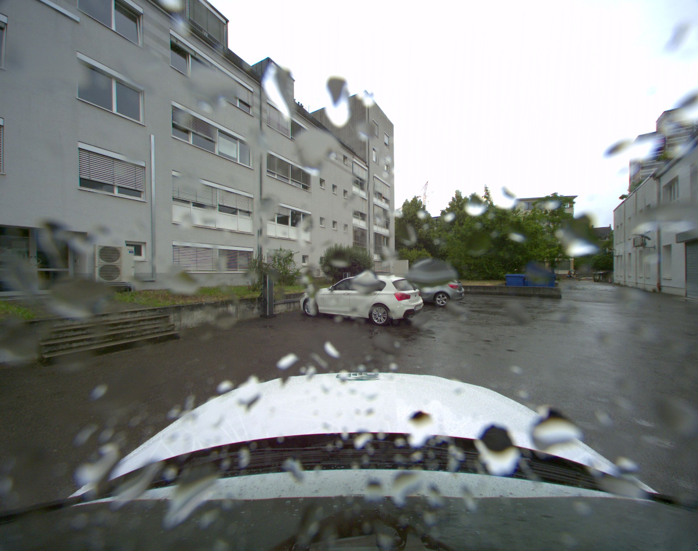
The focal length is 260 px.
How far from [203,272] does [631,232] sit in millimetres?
37570

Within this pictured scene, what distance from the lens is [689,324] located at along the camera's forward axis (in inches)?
281

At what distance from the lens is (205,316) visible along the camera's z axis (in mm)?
7297

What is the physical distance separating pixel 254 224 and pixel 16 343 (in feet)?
37.4

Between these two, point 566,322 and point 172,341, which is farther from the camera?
point 566,322

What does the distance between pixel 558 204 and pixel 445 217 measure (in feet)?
65.6

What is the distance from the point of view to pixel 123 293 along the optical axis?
950 centimetres

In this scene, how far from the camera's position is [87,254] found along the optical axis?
9.26m

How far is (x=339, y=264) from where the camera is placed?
1533 cm

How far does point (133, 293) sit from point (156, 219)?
3.50 metres

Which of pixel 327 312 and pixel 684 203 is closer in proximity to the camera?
pixel 327 312

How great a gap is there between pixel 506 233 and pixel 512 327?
1749 cm

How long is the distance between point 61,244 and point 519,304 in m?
20.3

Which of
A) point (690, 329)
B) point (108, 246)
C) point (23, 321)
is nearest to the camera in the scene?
point (23, 321)

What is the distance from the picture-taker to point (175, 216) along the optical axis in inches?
463

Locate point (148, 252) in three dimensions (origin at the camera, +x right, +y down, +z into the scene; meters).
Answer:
(-8.45, -0.87, 10.76)

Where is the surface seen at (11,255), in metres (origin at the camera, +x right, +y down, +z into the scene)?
(-11.78, -0.61, 8.98)

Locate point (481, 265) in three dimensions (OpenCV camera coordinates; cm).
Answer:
(1146, -71, 2351)

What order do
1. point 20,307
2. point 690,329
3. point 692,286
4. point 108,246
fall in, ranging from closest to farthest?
point 20,307 < point 690,329 < point 108,246 < point 692,286

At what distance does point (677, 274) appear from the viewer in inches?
648

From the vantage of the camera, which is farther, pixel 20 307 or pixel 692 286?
pixel 692 286

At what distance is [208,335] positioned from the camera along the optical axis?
6839mm

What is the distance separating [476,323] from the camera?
777cm
